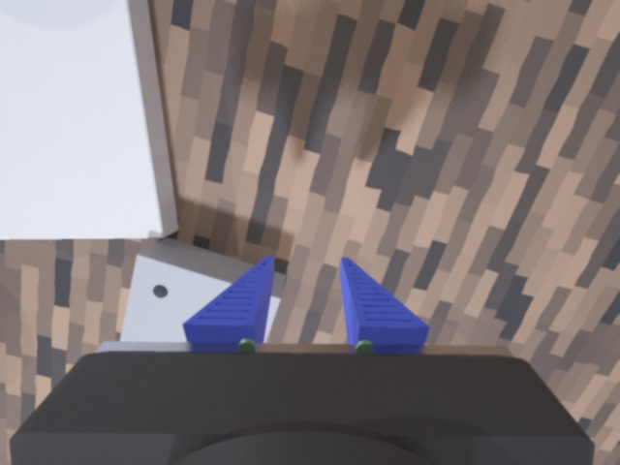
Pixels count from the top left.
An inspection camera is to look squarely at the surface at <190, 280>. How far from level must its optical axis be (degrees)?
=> 90
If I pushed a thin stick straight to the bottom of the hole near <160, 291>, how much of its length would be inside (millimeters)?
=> 9
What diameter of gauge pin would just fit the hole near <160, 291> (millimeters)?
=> 9
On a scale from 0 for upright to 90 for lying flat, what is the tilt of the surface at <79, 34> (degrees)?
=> 90
